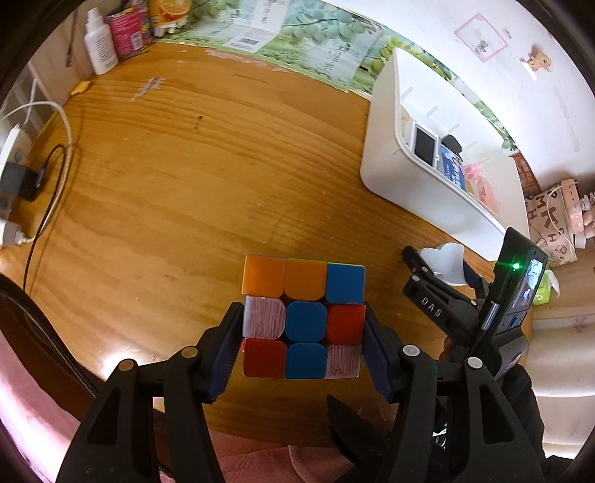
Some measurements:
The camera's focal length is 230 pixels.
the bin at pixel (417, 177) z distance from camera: 181 millimetres
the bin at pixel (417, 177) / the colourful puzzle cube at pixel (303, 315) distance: 166 millimetres
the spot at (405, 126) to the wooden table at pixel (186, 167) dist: 270 millimetres
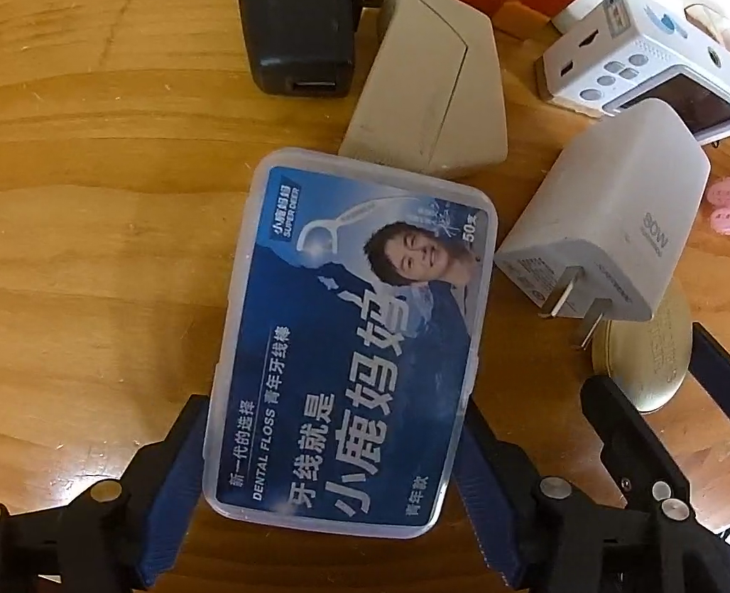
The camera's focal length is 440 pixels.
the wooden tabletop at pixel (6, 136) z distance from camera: 105 millimetres
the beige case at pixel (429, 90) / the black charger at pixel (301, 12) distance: 42 millimetres
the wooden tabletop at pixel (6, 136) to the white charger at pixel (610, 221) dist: 183 millimetres
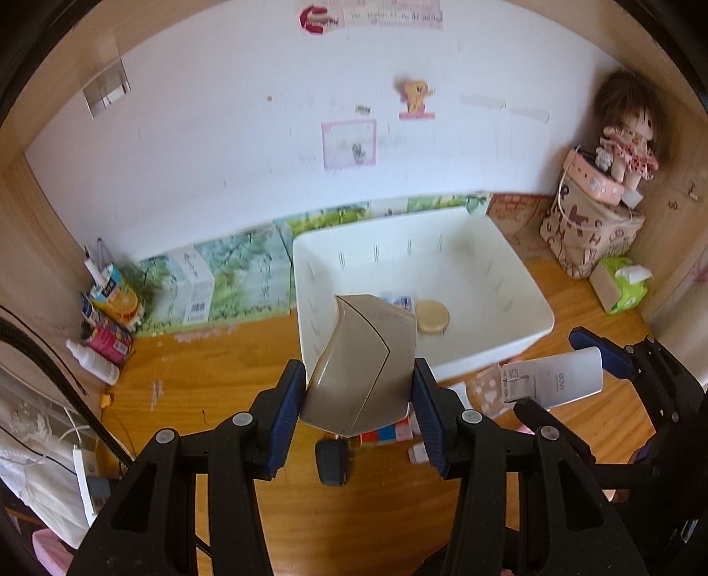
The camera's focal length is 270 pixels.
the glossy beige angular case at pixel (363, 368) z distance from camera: 103 millimetres
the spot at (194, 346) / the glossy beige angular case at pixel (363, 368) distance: 403 millimetres
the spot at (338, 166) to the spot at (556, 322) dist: 426 millimetres
